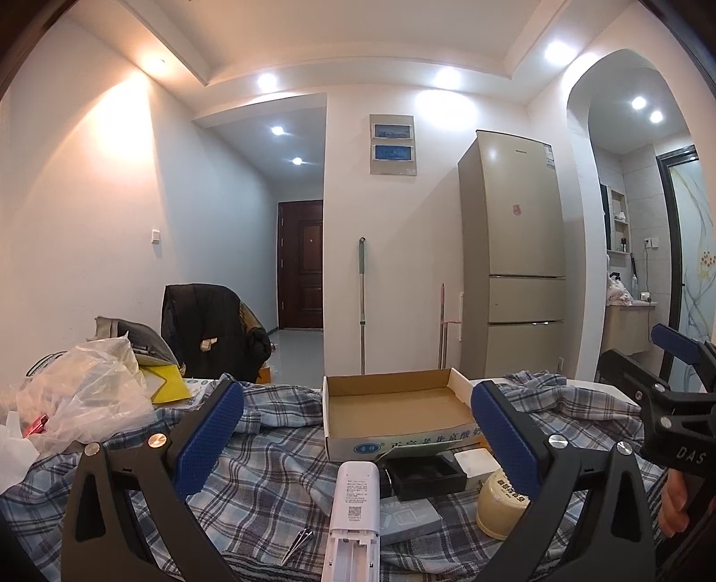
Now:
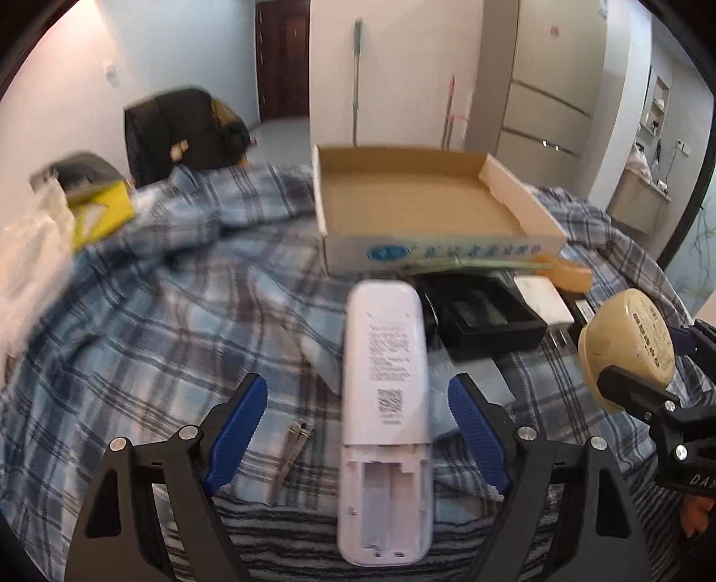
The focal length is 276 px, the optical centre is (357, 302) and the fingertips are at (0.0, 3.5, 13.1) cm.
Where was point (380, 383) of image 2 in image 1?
[349, 503]
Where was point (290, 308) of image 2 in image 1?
[305, 475]
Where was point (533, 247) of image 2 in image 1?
[475, 430]
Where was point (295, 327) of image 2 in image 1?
[307, 484]
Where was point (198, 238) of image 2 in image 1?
[245, 428]
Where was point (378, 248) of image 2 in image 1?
[360, 445]
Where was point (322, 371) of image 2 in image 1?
[322, 506]
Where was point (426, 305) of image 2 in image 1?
[384, 473]
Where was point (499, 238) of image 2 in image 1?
[442, 431]
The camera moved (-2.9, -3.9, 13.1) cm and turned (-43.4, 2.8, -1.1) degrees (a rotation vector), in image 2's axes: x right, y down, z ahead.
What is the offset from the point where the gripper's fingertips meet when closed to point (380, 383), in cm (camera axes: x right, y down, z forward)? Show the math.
In image 1: (349, 503)
Lens distortion: too large to triangulate
Depth by eye ≈ 11.5 cm
Right of the camera = (x − centre x) × depth / focal length = (380 − 357) × 11.5 / 276 = 1.0 cm
Down from the camera = (y − centre y) × depth / focal length = (383 − 302) × 11.5 / 276 = 3.4 cm
From the fingertips = (right, down, depth) − fingertips = (1.0, 3.4, 11.5) − (0.0, 3.5, 13.1) = (1.0, -0.1, -1.6) cm
Is that point where the fingertips would close? yes
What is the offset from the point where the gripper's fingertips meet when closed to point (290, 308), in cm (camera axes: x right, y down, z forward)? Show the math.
In image 1: (305, 475)
Lens distortion: too large to triangulate
Depth by eye ≈ 16.7 cm
Right of the camera ≈ -4.2 cm
Down from the camera ≈ 0.4 cm
From the fingertips = (right, down, depth) − fingertips = (-4.2, 0.4, 16.7) − (0.0, 3.5, 13.1) = (-4.2, -3.1, 3.6) cm
Is that point where the fingertips would close? no
